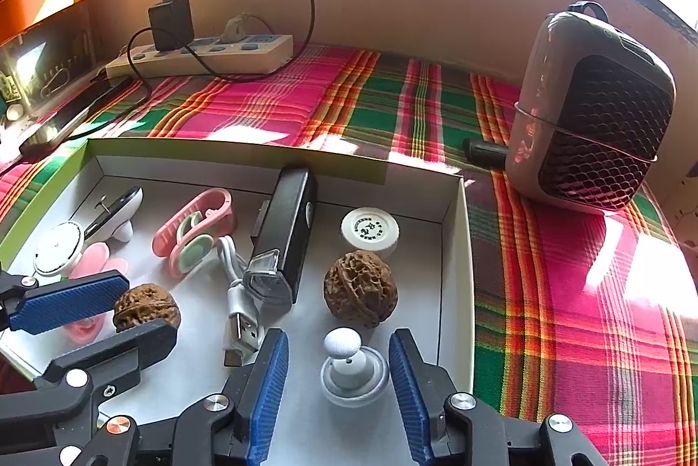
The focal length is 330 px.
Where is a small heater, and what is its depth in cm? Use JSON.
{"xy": [595, 104], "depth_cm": 12.9}
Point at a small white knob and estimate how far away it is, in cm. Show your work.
Pixel: (342, 342)
Edges: (324, 343), (361, 343)
Size in pixels = 361 - 324 = 37 px
Physical size ≈ 1.2 cm
Depth = focal length · physical size / size in pixels = 330 · 1.2 / 37 = 10.7 cm
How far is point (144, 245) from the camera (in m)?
0.163
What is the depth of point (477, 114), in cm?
27.6
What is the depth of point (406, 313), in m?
0.146
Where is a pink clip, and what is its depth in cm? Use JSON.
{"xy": [215, 203], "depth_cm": 16.4}
